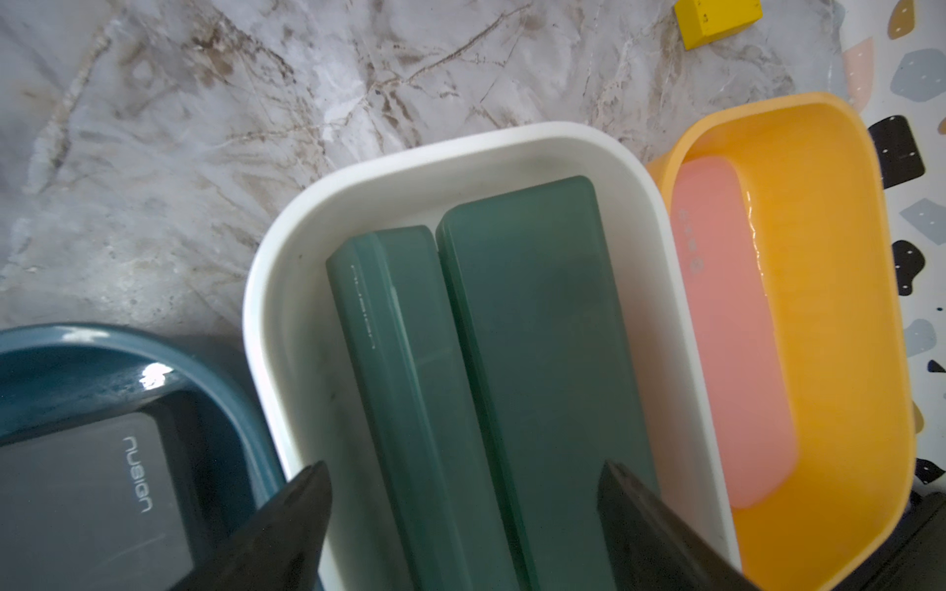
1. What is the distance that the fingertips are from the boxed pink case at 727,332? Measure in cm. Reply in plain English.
About 20.7 centimetres from the boxed pink case at 727,332.
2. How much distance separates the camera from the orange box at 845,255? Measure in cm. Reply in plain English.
Roughly 20.4 centimetres from the viewpoint.
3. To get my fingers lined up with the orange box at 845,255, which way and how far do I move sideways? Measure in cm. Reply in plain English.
23.3 centimetres right or so.
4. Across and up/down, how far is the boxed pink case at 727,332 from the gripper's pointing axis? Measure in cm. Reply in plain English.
To center the boxed pink case at 727,332 on the tool axis, the gripper moves 16.7 centimetres right and 2.8 centimetres down.
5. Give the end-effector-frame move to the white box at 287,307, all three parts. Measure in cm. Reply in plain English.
6.3 centimetres left, 3.2 centimetres up and 3.8 centimetres forward.
